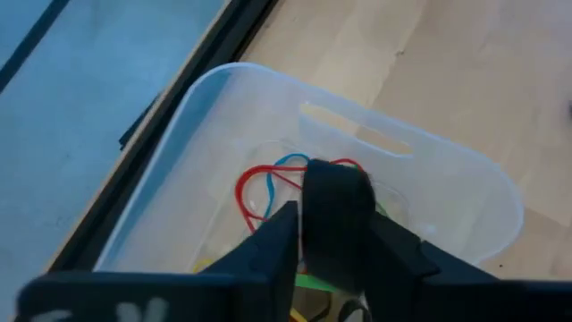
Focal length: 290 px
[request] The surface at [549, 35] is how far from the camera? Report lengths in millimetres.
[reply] 197 mm
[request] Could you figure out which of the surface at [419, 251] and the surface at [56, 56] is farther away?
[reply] the surface at [56, 56]
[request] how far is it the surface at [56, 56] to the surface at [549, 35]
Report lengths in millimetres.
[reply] 351 mm
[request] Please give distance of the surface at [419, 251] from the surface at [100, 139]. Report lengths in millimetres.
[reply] 210 mm
